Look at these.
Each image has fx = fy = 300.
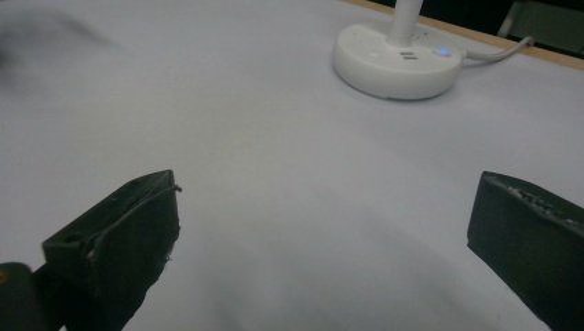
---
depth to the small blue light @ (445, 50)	26.9 centimeters
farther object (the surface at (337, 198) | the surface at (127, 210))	The surface at (337, 198)
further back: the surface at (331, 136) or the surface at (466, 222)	The surface at (331, 136)
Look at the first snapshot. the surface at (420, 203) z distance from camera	18.2 centimeters
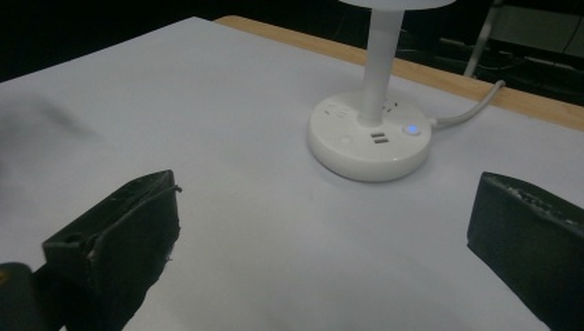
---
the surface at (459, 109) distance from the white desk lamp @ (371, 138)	15.8 centimeters
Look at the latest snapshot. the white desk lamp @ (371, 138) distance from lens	27.0 centimeters
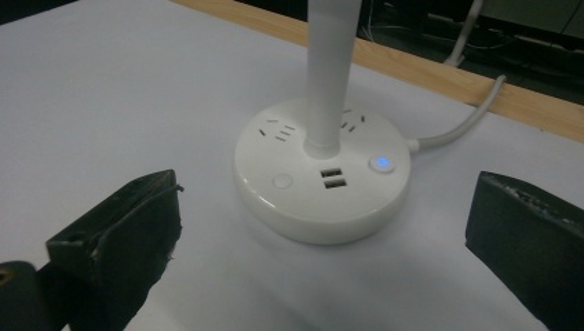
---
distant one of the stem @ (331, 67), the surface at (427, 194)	The surface at (427, 194)
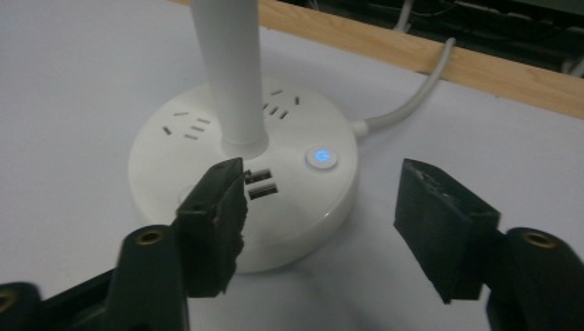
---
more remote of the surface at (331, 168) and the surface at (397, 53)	The surface at (397, 53)
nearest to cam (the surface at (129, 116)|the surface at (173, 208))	The surface at (173, 208)
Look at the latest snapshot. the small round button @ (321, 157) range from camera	14.6 centimeters
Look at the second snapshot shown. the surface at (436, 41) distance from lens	183.8 centimeters
